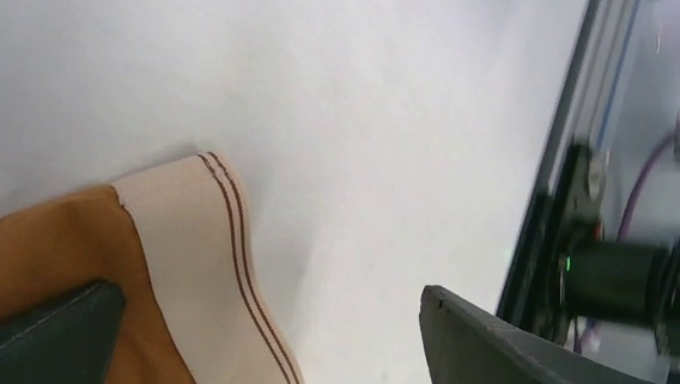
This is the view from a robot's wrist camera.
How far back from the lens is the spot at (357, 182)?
22.3 cm.
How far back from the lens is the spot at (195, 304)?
15.5 cm.
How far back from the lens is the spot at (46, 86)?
12.9 cm.
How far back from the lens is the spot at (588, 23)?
40.0 cm.
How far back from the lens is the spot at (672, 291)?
31.7 cm.
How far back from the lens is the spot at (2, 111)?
12.1 cm.
